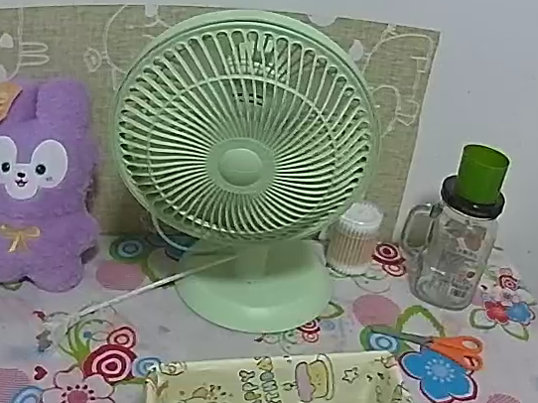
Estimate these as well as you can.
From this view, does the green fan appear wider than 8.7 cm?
Yep.
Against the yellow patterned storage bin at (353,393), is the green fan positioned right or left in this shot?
Left.
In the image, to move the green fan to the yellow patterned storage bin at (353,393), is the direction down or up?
Down.
